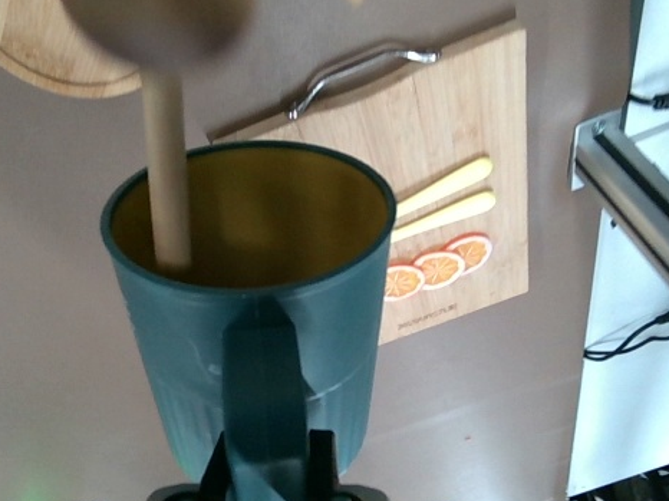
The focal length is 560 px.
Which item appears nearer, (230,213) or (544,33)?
(230,213)

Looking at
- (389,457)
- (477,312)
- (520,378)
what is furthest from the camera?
(389,457)

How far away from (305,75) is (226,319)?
0.302 meters

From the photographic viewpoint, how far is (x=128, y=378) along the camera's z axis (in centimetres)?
60.8

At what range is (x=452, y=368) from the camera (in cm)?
76.8

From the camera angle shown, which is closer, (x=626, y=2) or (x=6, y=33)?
(x=6, y=33)

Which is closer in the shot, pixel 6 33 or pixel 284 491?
pixel 284 491

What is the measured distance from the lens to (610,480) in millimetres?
1409

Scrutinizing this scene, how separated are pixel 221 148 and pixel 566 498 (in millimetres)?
1551

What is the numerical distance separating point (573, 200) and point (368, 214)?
459 mm

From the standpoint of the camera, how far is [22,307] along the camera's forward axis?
0.493m

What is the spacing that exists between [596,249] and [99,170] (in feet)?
1.744

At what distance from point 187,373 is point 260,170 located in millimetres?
77

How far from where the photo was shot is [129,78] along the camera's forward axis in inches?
14.23

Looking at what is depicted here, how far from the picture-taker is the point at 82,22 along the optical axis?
0.135 metres

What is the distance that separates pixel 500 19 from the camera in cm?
40.9

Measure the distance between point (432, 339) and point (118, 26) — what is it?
24.30 inches

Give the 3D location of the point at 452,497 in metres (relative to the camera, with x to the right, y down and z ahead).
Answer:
(0.256, 0.536, 1.192)

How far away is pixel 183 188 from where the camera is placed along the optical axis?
0.153m

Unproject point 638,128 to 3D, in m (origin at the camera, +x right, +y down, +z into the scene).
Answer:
(0.278, -0.112, 0.525)

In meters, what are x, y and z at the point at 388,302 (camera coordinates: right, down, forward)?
(0.056, 0.055, 0.593)

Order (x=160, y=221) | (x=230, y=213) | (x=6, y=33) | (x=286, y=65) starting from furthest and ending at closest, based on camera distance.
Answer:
1. (x=286, y=65)
2. (x=6, y=33)
3. (x=230, y=213)
4. (x=160, y=221)

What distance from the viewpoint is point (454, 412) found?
2.877ft
